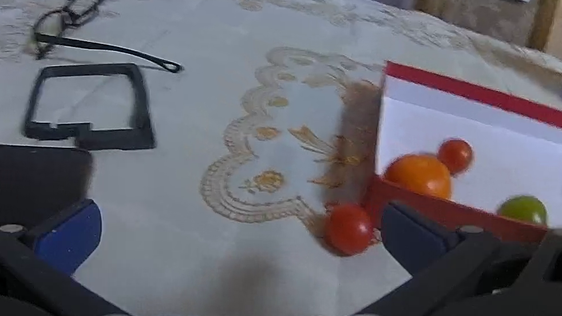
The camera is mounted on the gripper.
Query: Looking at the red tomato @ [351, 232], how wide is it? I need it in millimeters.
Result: ~25 millimeters
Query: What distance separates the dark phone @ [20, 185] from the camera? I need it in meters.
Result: ~0.216 meters
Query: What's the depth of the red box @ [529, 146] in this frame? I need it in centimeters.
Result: ~33.4 centimeters
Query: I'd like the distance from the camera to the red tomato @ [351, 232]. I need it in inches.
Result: ~8.2 inches
